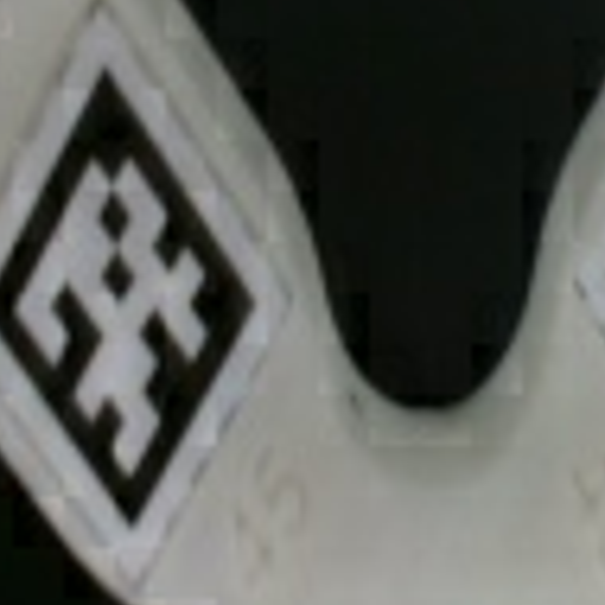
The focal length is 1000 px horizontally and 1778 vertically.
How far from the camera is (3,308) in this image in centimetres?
10.3

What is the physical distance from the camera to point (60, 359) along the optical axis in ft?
0.340

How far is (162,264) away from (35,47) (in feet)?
0.055

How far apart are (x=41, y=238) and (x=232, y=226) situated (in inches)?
0.74

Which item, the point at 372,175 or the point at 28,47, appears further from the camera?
the point at 372,175

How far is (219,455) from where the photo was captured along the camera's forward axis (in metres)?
0.104

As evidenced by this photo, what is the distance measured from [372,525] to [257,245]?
0.020 meters

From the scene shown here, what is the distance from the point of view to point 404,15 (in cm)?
16.5

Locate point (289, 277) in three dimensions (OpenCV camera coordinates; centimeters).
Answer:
(-0.1, -0.1, 10.0)

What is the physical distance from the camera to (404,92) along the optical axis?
16.3 cm

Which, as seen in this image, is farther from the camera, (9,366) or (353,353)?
(353,353)

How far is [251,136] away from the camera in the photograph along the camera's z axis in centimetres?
10.5

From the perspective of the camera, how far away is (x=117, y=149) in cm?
10.0

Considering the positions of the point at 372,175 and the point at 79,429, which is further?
the point at 372,175

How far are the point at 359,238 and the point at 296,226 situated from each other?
55 mm

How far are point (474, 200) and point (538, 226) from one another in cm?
1.0

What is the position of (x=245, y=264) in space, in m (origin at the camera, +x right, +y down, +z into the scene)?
(-0.006, -0.002, 0.101)

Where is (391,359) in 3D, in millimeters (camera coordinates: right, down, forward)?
(14, 5, 157)

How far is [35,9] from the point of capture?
98 millimetres

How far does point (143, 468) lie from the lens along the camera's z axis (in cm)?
10.5

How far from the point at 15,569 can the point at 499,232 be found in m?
0.080
